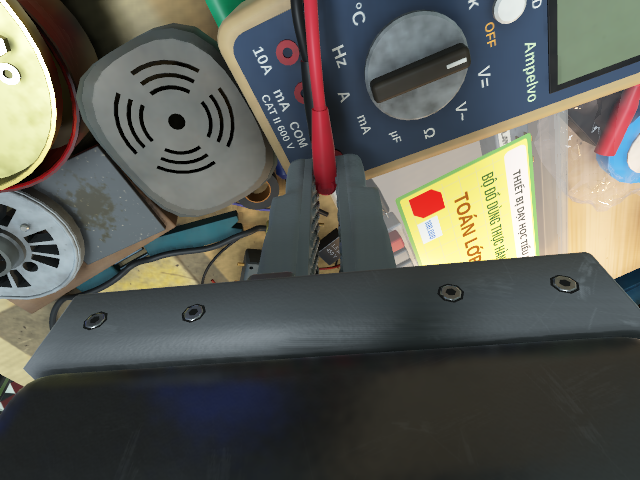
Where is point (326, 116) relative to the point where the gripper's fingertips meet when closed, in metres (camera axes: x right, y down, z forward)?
(-0.001, -0.016, -0.031)

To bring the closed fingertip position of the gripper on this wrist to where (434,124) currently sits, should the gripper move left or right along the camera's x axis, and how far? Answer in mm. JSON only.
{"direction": "right", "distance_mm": 47}

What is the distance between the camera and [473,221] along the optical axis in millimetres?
284

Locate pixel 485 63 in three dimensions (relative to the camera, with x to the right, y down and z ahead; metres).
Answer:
(0.066, -0.070, 0.148)

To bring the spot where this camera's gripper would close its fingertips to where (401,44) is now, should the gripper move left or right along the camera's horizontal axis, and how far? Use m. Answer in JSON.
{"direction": "right", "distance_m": 0.027}

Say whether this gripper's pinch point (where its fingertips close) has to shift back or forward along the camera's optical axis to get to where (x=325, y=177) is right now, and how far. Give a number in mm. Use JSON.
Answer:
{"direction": "back", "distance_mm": 18}

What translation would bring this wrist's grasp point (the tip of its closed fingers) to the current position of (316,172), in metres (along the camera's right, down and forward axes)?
(-0.004, 0.001, -0.018)

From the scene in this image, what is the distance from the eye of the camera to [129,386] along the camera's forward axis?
0.203ft

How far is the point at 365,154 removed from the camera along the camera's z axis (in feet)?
0.568

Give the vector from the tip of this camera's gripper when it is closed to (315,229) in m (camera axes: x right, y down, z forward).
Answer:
(-0.005, 0.023, -0.029)

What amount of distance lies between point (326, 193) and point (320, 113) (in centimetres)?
3.2

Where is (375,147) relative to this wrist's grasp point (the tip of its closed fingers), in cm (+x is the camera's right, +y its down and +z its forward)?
(2.3, -1.5, 0.9)

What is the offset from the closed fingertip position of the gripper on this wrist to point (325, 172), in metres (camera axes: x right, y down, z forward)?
(-0.001, 0.001, -0.019)

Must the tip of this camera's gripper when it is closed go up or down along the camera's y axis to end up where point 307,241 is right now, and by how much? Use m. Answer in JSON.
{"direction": "down", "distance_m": 0.028}

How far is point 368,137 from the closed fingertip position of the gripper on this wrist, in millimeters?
28

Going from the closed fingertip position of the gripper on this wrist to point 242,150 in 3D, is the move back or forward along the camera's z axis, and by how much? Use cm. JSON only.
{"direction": "forward", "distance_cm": 4.2}

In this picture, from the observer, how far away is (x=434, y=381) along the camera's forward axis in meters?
0.056

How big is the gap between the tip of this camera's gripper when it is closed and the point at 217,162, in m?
0.074
